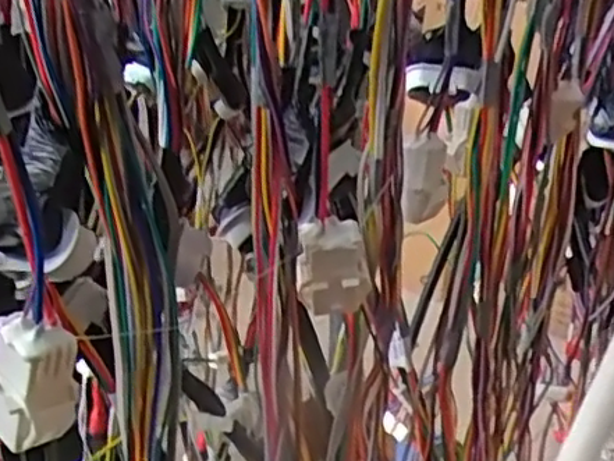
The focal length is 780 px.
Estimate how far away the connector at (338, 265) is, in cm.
27.3
